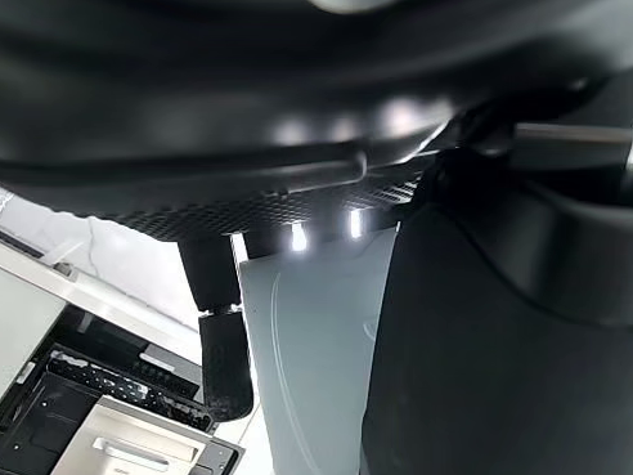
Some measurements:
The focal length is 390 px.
### What's the range from the camera to the spot at pixel (362,310) in cm? Tell me briefly.
About 9.8 centimeters from the camera.

### Can you tell if the spot at pixel (54,343) is closer to the camera than the spot at pixel (346,202)? True or false?
false

### How far from the spot at pixel (238,196) is the spot at pixel (385,300) in cm? Tell me briefly.
Straight line: 3.4 centimeters.

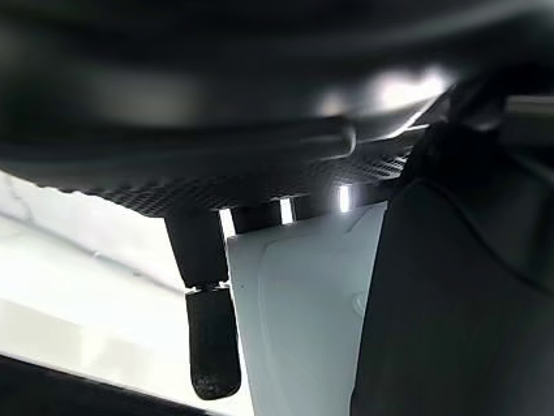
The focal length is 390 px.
### What's the range from the camera to the spot at pixel (257,142) in cm? Tell me briefly.
About 6.1 centimeters from the camera.

### Can you tell if the spot at pixel (333,275) is closer to the camera than the spot at pixel (91,25)? True or false?
false

### How far from the spot at pixel (387,243) is the spot at pixel (91,25) in cm? Tell me briefly.
Straight line: 5.5 centimeters.

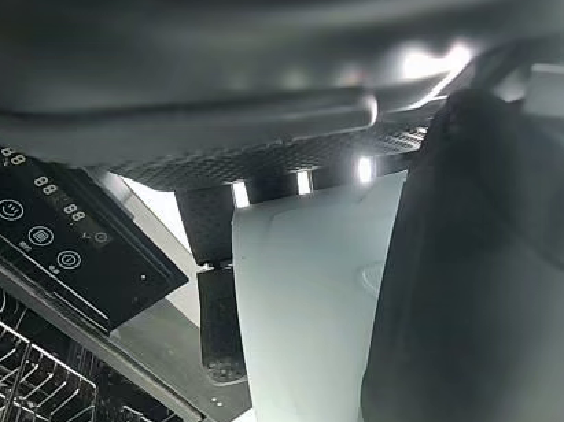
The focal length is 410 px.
### What's the range from the camera to the spot at pixel (22,322) in cm? Tell me briefly.
About 44.3 centimeters from the camera.

### Can you tell if the spot at pixel (0,244) is closer to the camera than the spot at pixel (212,154)? True or false?
false

### How far from the spot at pixel (22,322) is the spot at pixel (556,130) in cm? Tell me briefly.
Straight line: 50.4 centimeters.

